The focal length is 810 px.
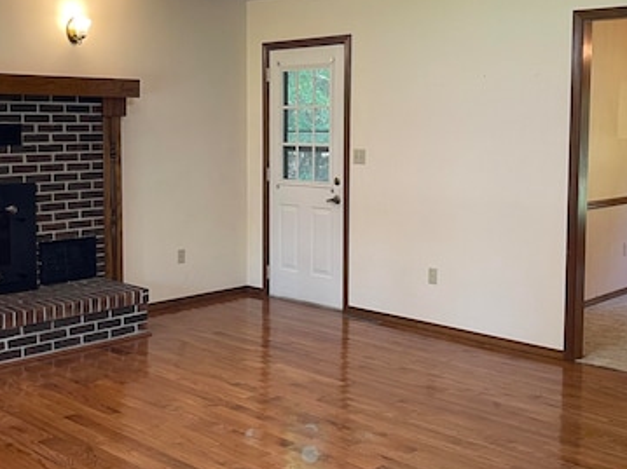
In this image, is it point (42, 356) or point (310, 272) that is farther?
point (310, 272)

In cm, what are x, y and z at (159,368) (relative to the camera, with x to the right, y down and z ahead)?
(-89, 78, 470)

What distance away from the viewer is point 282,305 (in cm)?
636

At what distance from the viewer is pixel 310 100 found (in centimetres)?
626

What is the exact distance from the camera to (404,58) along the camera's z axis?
18.4 ft

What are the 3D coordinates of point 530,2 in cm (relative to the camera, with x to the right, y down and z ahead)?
(132, -142, 494)

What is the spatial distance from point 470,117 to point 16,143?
9.72 feet

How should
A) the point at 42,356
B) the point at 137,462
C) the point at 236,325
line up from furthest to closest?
the point at 236,325 → the point at 42,356 → the point at 137,462

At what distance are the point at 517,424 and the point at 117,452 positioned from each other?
1.87 meters

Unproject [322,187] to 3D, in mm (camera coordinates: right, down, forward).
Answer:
(64, -366, 6237)

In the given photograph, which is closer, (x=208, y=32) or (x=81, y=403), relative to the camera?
(x=81, y=403)

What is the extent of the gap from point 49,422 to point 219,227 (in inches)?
114

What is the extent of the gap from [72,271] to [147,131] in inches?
46.0

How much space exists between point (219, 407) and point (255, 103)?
125 inches

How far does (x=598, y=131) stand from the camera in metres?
6.50

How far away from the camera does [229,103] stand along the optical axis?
21.4ft

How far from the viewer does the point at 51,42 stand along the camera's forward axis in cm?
529

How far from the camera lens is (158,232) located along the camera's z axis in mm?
6085

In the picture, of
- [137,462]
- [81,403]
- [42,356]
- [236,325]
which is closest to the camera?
[137,462]

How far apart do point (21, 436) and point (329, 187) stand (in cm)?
316

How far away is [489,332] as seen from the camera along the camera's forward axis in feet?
17.5

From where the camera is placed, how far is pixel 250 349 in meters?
5.14

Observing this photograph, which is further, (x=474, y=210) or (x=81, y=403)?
(x=474, y=210)
